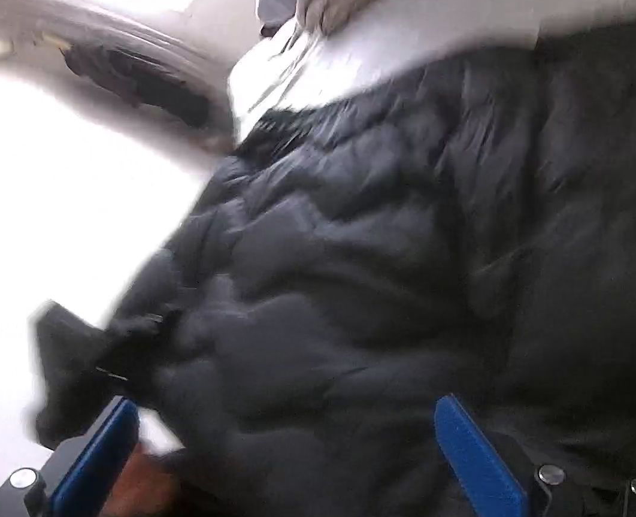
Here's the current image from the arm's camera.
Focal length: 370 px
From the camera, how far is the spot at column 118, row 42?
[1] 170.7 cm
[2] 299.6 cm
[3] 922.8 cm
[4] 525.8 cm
[1] 170.7 cm
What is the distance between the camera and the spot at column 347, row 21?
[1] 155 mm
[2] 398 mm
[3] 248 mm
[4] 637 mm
[4] 637 mm
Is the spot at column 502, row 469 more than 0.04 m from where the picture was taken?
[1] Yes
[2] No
[1] Yes
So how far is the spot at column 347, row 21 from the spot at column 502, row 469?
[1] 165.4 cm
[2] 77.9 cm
[2] 77.9 cm
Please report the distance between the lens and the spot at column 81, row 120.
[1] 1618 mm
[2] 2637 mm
[1] 1618 mm
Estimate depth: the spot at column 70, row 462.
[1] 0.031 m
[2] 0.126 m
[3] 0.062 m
[3] 0.062 m
